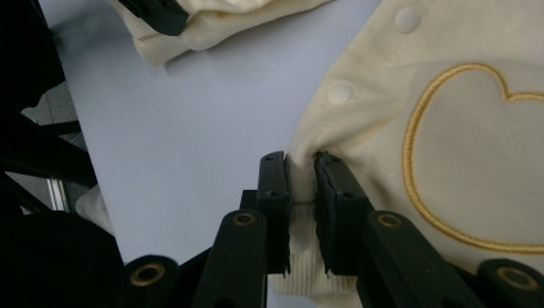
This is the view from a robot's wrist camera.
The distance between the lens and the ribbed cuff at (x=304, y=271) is 0.091 m.
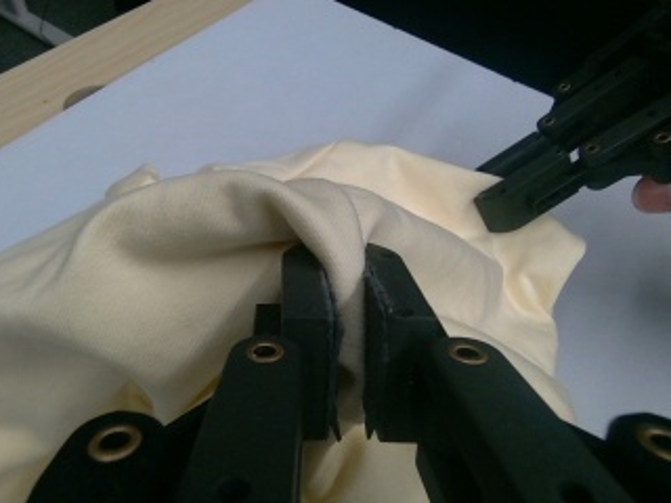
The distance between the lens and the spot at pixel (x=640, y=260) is 0.321 m.
